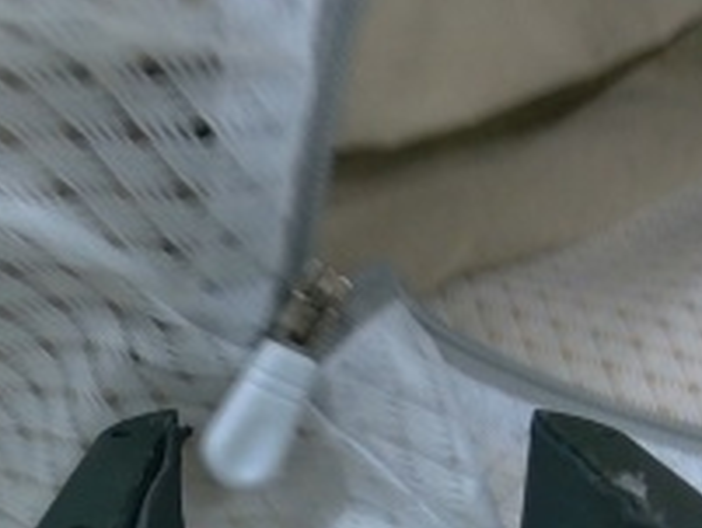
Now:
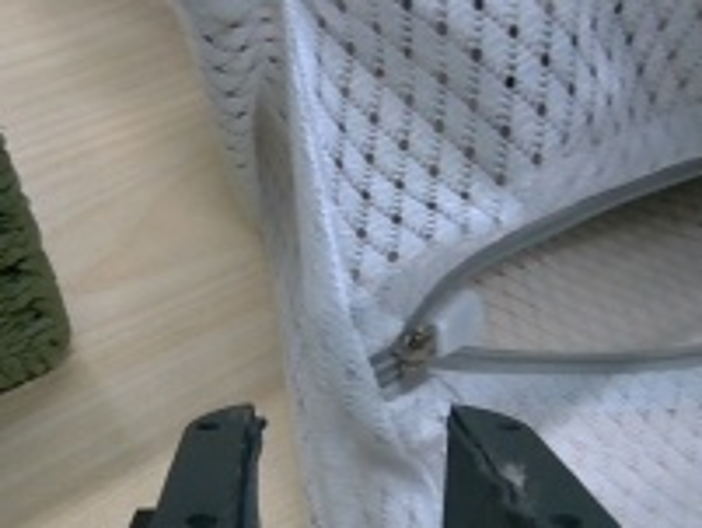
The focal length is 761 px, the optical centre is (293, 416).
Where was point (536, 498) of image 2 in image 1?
on the gripper
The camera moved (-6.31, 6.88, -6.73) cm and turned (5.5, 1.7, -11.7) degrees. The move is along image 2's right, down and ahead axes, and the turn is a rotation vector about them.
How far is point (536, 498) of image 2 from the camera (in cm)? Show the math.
Same point in image 1: it moves with the camera, so can't triangulate
Estimated depth ≈ 7.7 cm
